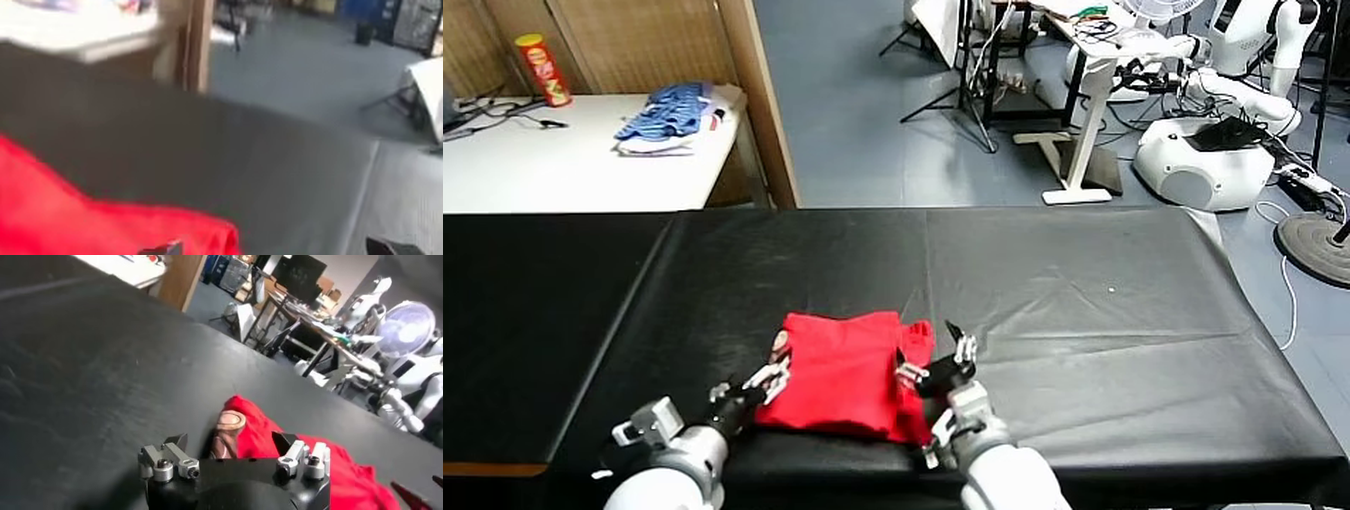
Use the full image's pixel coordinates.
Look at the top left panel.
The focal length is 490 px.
<question>What's the distance to the spot at (394, 139) from the camera position?</question>
<answer>~2.95 m</answer>
<question>Please compare the spot at (147, 198) and the spot at (242, 72) and say which is nearer to the camera.</question>
<answer>the spot at (147, 198)</answer>
<question>From this vantage point, how far off is the spot at (377, 118)?</question>
<answer>~3.27 m</answer>
